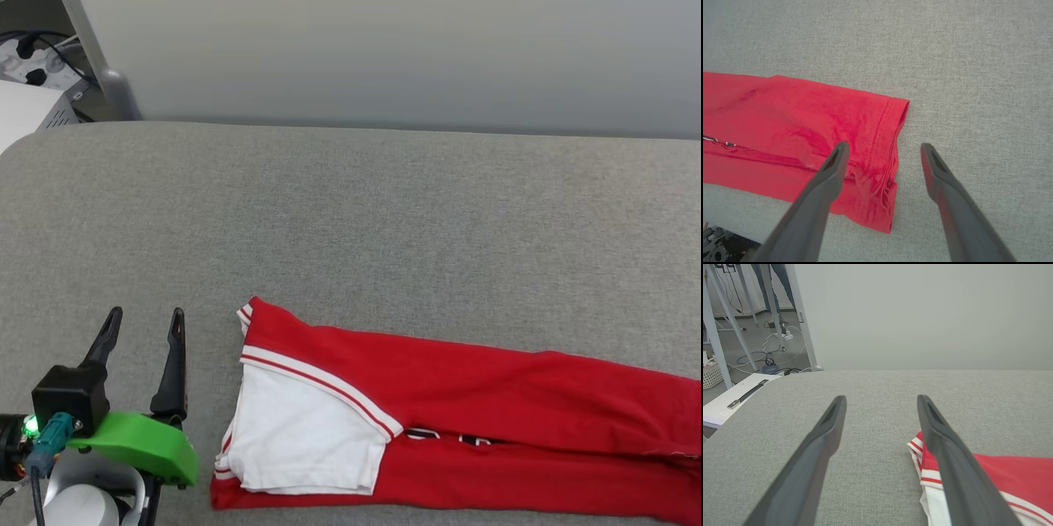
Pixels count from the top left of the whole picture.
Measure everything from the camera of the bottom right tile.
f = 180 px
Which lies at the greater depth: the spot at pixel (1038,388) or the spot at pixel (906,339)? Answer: spot at pixel (906,339)
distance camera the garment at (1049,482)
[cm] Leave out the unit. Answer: 20.1
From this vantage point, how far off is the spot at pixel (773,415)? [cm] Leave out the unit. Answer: 33.7
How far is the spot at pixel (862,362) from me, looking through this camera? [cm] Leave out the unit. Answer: 71.5
